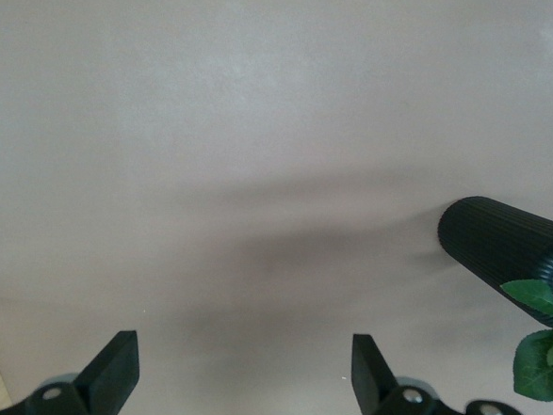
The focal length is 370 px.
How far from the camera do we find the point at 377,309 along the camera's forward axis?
0.544 meters

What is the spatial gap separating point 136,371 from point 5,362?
1.793 feet

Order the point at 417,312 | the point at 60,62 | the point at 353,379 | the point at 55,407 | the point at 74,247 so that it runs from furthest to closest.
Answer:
the point at 417,312, the point at 74,247, the point at 60,62, the point at 353,379, the point at 55,407

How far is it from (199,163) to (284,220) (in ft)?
0.456

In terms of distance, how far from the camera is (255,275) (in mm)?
525

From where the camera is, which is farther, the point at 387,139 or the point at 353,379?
the point at 387,139

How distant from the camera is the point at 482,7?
454 mm

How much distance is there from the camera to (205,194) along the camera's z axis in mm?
496

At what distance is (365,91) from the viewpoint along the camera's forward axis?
47.3 cm

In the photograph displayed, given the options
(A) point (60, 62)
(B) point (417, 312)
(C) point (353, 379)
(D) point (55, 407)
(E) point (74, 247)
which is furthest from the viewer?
(B) point (417, 312)

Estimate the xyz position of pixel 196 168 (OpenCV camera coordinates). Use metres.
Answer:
(-0.107, -0.052, 0.487)

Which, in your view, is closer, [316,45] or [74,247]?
[316,45]

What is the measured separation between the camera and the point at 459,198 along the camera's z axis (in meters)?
0.510

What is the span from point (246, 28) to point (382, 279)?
38.8 centimetres

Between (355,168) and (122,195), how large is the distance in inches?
12.51

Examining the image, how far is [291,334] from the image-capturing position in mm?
549

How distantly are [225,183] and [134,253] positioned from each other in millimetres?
165

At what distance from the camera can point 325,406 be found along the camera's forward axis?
58.2 cm

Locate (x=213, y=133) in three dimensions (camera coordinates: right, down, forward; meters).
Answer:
(-0.083, -0.098, 0.478)

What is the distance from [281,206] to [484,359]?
0.408m

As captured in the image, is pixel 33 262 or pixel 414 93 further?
pixel 33 262

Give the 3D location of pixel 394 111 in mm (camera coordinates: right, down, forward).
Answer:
(155, -126, 480)

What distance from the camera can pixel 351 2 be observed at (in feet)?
1.469
